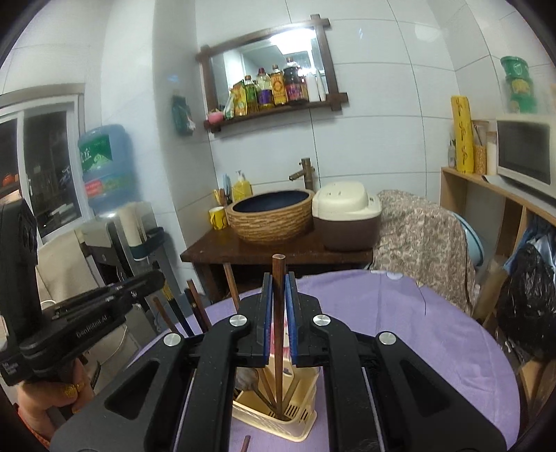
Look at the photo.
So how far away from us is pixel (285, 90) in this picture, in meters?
0.861 m
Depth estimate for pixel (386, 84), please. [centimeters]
79.8 cm
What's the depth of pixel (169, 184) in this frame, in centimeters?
84.6 cm
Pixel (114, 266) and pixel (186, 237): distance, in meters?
0.390 m
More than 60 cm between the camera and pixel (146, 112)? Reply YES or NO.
YES
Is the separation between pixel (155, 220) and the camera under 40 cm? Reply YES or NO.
NO
